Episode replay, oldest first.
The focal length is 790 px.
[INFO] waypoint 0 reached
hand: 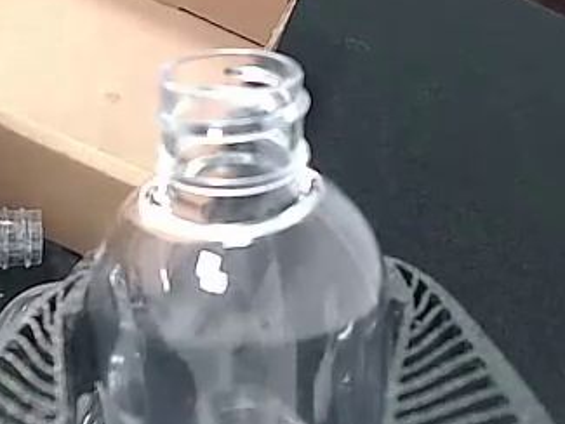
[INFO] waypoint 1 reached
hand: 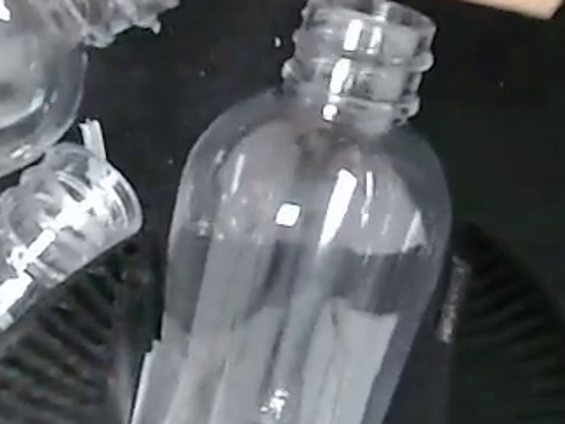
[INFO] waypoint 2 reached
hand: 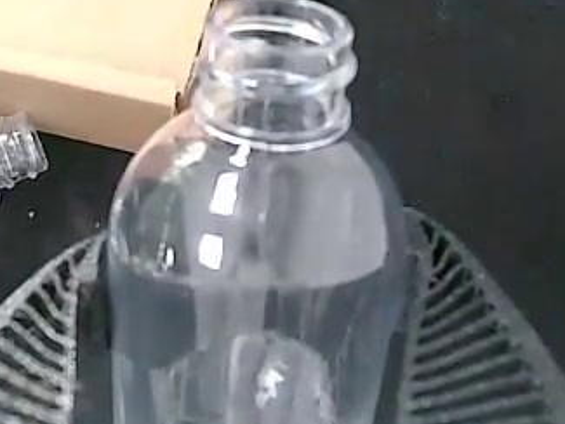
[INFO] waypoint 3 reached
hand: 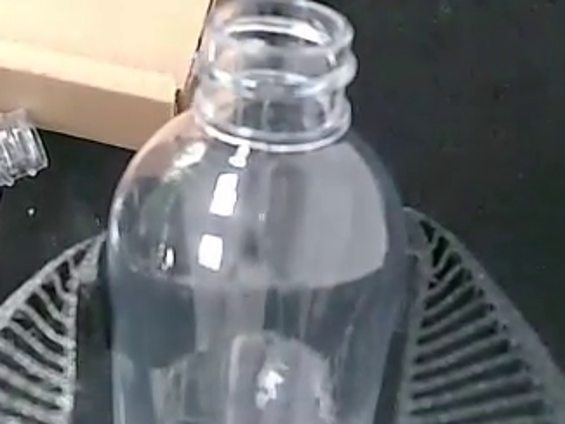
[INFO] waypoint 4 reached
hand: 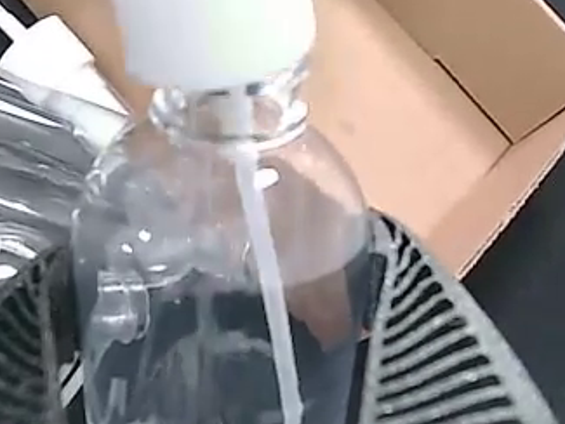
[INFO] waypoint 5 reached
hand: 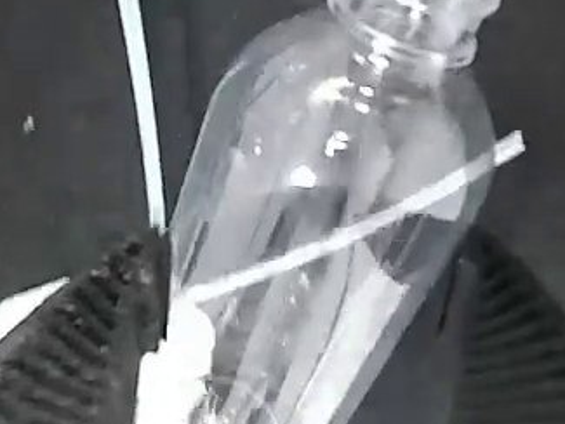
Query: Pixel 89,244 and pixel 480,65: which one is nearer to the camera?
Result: pixel 480,65
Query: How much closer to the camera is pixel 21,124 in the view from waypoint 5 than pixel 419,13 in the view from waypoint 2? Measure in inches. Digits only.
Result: 3.7
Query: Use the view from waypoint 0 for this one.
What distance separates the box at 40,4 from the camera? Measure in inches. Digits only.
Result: 13.3
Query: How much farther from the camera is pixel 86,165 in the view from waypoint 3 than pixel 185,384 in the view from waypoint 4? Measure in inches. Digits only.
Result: 4.9
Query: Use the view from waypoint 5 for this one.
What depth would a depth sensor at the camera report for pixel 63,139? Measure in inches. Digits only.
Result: 6.4
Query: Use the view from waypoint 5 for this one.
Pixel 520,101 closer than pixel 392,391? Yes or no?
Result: yes
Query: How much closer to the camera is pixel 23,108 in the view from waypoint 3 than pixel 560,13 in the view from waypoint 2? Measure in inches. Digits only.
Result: 1.4
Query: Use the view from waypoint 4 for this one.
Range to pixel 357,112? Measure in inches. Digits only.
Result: 11.9
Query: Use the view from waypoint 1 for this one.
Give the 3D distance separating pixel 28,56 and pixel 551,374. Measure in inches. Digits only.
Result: 3.2
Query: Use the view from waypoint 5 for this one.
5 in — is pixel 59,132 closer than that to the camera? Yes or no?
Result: no
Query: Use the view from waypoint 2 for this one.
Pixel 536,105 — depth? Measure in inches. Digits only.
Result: 9.7
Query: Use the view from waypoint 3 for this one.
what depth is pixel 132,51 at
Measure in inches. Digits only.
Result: 9.8
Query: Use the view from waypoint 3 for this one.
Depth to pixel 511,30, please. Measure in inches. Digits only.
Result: 10.0
